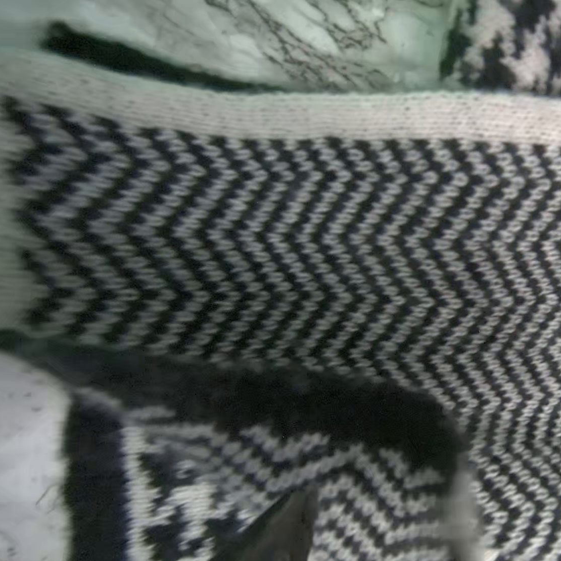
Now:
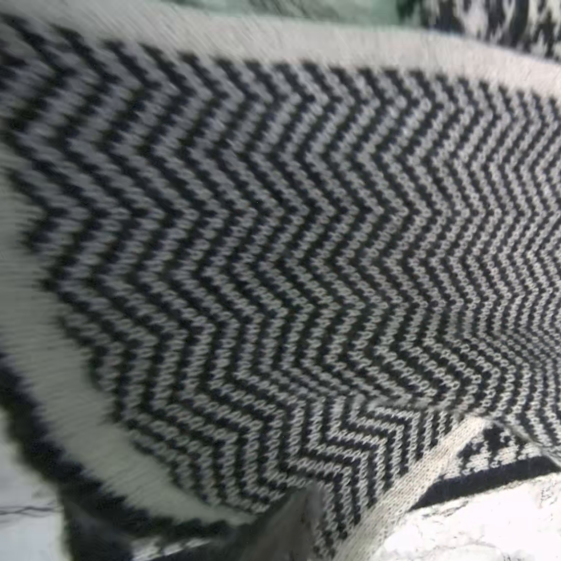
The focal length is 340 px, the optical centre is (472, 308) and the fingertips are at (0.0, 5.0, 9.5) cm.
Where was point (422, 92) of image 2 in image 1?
[457, 165]
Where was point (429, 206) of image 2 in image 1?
[459, 297]
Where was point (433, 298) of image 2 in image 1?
[462, 398]
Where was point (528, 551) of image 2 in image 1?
out of view
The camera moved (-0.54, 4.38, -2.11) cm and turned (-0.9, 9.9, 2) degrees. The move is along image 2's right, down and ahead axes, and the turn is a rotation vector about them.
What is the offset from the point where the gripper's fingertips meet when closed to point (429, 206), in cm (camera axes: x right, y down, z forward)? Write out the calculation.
In image 1: (459, 297)
Lens distortion: small
With the camera's turn undone = (459, 297) rotated by (0.9, -9.9, -2) degrees = (399, 293)
Shift in y = 293 - 206 = 87 px
Pixels from centre = 293 - 308 = -15 px
Depth = (focal length × move down - pixels from centre × move ahead) / shift = (340 × 4.38 - (-15) × (-2.11)) / 87 = (1489.2 - 31.65) / 87 = 1457.55 / 87 = 16.8 cm
Right of the camera ≈ -2.1 cm
Down from the camera ≈ -4.7 cm
Offset = (right, down, depth) - fingertips = (-2.1, -4.7, 16.8) - (0.0, 5.0, 9.5) = (-2.1, -9.7, 7.3) cm
Is that point where the fingertips would close? no
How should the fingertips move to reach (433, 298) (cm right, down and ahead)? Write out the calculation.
In image 1: (462, 398)
Lens distortion: small
With the camera's turn undone = (462, 398) rotated by (0.9, -9.9, -2) degrees = (406, 395)
Shift in y = 395 - 298 = 97 px
Pixels from centre = 395 - 308 = 87 px
Depth = (focal length × move down - pixels from centre × move ahead) / shift = (340 × 4.38 - 87 × (-2.11)) / 97 = (1489.2 - (-183.57)) / 97 = 1672.77 / 97 = 17.2 cm
Right of the camera = (x - centre x) × depth / focal length = (433 - 472) × 17.2 / 340 = -2.0 cm
Down from the camera = (y - centre y) × depth / focal length = (298 - 308) × 17.2 / 340 = -0.5 cm
Offset = (right, down, depth) - fingertips = (-2.0, -0.5, 17.2) - (0.0, 5.0, 9.5) = (-2.0, -5.5, 7.7) cm
Is that point where the fingertips would close? no
